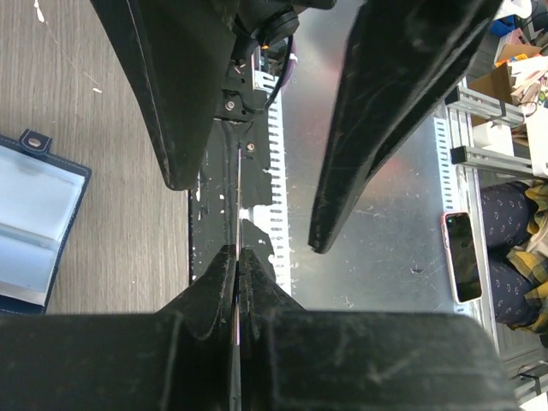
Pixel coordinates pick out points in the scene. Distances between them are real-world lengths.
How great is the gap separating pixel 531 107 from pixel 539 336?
61.6 cm

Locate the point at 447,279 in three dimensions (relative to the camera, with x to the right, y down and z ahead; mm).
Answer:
(291, 126, 651)

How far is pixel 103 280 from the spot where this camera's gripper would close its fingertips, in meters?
0.24

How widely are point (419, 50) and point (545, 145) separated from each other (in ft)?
3.24

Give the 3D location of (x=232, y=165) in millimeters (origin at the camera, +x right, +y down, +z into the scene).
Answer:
(-50, -47, 434)

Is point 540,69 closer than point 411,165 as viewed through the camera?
No

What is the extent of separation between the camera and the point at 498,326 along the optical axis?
98.1 centimetres

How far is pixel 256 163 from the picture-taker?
45.3 cm

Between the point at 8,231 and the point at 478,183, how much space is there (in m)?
0.78

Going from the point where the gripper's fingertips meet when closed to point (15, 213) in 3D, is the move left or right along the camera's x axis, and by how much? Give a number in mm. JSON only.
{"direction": "left", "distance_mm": 201}

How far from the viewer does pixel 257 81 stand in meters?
0.47

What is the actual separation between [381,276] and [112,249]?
382mm

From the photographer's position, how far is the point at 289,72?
0.50 metres

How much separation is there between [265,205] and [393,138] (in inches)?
14.00

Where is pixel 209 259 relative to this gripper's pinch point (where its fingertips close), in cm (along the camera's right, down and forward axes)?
(-5.5, 4.0, 25.4)

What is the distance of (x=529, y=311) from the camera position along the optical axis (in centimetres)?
96.4

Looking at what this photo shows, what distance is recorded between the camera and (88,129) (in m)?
0.35

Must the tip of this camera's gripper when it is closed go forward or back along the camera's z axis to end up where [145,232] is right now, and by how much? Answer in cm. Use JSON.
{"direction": "forward", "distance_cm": 21.7}

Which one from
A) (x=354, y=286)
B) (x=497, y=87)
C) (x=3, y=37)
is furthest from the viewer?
(x=497, y=87)

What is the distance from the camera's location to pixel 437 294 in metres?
0.63

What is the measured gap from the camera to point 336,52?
569 millimetres

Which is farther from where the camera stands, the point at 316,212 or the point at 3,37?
the point at 3,37

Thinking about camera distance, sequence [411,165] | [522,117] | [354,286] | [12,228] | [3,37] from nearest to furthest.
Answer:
[12,228] → [3,37] → [354,286] → [411,165] → [522,117]

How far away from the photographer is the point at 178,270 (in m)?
0.38

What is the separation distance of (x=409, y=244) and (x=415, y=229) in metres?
0.03

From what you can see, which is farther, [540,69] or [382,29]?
[540,69]

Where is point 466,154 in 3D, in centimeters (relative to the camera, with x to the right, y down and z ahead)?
(35.2, -9.4, 71.2)
